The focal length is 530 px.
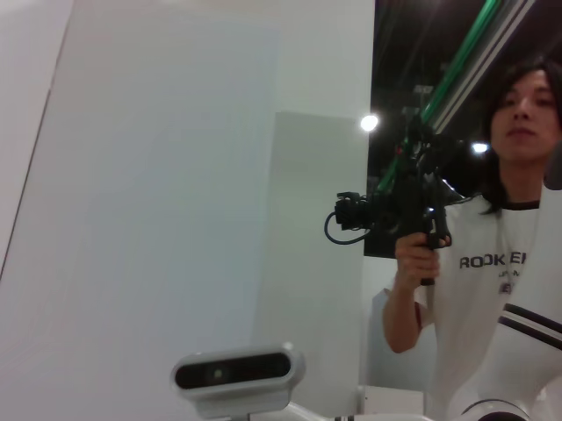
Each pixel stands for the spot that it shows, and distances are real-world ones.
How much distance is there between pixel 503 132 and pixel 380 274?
2303 millimetres

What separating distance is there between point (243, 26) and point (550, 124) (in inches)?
24.58

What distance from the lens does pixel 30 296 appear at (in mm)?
820

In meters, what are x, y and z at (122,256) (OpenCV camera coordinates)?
(-0.245, 0.070, 0.862)

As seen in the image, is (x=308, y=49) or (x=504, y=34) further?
(x=504, y=34)

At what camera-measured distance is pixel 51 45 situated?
0.910 meters

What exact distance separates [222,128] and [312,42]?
133.0cm

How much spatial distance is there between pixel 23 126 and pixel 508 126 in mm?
897

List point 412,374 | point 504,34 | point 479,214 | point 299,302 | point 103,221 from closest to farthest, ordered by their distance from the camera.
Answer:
point 103,221 → point 479,214 → point 299,302 → point 412,374 → point 504,34

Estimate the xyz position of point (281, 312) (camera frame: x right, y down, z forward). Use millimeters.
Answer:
(21, 341, 1822)

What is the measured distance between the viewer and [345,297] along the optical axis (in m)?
1.870

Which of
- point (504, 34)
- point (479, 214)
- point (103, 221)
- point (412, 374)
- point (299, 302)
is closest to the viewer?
point (103, 221)

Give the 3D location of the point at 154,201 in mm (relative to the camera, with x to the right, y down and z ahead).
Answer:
(-203, -20, 898)

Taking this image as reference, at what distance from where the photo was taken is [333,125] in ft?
6.743

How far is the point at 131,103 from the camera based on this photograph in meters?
0.941

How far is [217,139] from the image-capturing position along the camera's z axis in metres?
0.953

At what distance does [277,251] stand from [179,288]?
1.031m

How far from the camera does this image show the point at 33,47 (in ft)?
2.778

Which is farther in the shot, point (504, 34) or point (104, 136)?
point (504, 34)

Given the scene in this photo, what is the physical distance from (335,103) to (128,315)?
145.6 centimetres

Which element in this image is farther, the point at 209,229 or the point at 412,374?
the point at 412,374

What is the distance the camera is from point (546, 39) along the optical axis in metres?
3.655

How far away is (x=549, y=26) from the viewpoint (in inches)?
139.83
